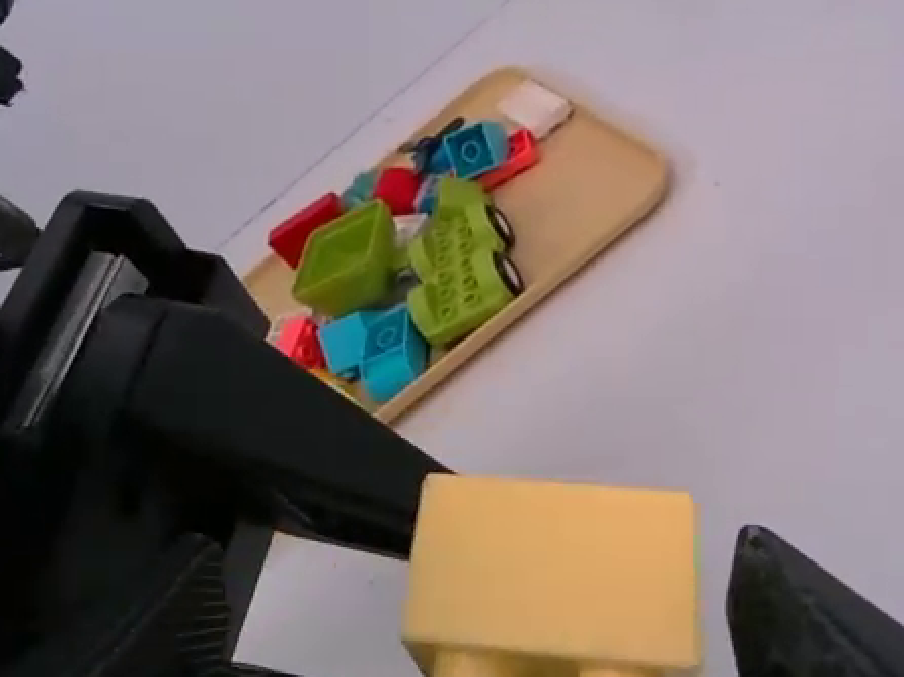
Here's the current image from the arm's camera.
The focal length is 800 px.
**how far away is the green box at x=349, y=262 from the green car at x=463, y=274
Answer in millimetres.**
approximately 88 mm

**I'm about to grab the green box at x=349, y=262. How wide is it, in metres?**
approximately 0.073 m

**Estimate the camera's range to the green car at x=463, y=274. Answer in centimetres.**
approximately 44.9 cm

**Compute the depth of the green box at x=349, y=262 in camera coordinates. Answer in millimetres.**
approximately 499 mm

